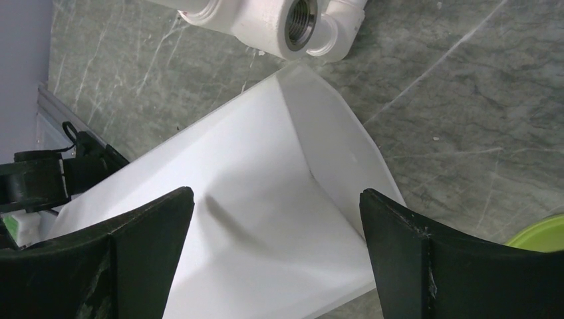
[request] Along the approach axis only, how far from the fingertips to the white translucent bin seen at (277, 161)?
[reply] 0.6 inches.
